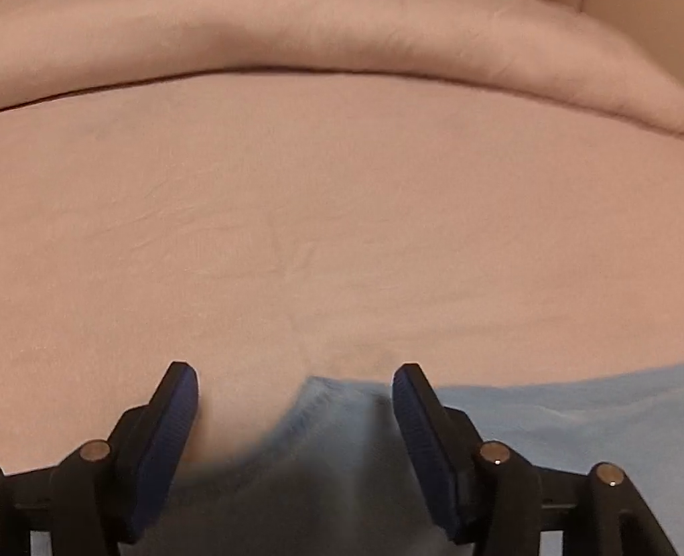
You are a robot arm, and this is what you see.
Question: For this image, determine the depth of the point at (236, 256). Use inches.
Answer: 7.4 in

Question: What's the camera's distance to the point at (21, 257) (inches)?
Answer: 6.4 in

Question: Quick one: the point at (258, 67) or the point at (458, 445), which is farther out from the camera?
Answer: the point at (258, 67)

